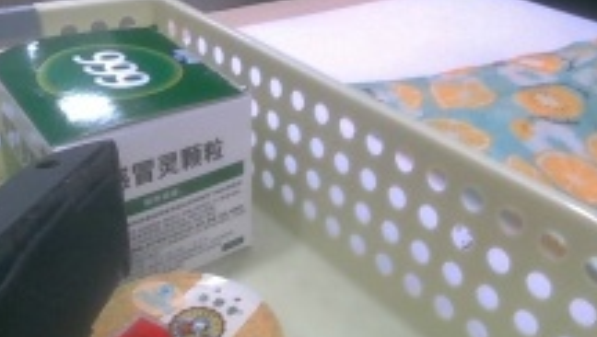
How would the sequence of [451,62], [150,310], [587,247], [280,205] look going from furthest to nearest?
[451,62] > [280,205] > [150,310] > [587,247]

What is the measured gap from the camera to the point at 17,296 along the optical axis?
0.068 metres

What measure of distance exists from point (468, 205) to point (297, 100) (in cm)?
8.9

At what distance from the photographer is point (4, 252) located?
67 millimetres

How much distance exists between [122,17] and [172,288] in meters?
0.166

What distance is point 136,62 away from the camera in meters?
0.246

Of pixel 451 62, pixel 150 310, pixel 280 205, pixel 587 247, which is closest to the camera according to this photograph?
pixel 587 247

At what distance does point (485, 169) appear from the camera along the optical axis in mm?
190

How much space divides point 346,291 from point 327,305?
0.012 m

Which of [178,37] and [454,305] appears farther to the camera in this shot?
[178,37]

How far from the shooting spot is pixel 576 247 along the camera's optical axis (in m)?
0.171

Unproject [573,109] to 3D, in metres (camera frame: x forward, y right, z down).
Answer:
(0.410, 0.196, -0.042)

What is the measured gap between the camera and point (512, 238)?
18.7 cm

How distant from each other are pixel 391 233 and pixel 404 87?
215 mm

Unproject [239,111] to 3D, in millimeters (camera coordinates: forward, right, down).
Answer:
(234, -23, -22)

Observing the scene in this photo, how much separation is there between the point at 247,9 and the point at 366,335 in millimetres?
465

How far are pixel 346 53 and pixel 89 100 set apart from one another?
0.301 metres

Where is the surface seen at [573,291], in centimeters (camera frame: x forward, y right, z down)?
(17.5, 8.2, 3.7)

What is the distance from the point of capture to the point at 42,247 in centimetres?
7.3

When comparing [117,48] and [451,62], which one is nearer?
[117,48]

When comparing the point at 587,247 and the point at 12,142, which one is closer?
the point at 587,247

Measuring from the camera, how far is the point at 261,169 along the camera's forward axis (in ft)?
0.939

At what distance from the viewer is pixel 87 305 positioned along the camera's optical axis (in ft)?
0.274
